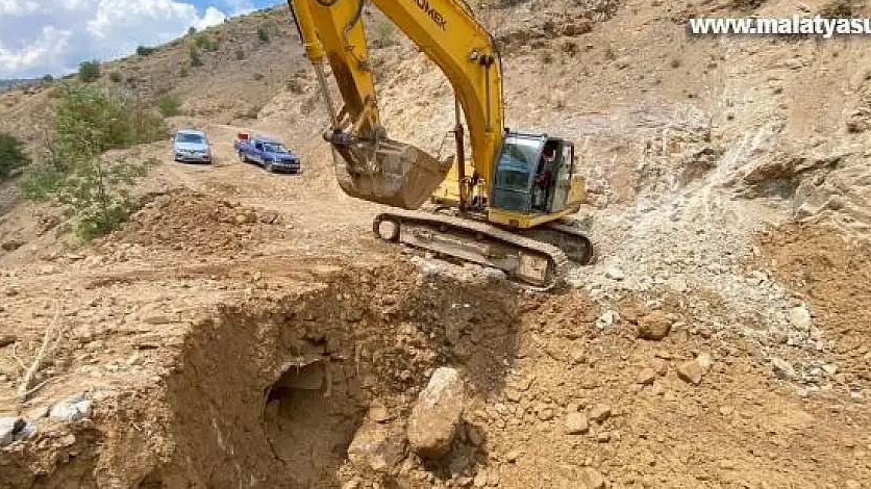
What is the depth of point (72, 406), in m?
4.09
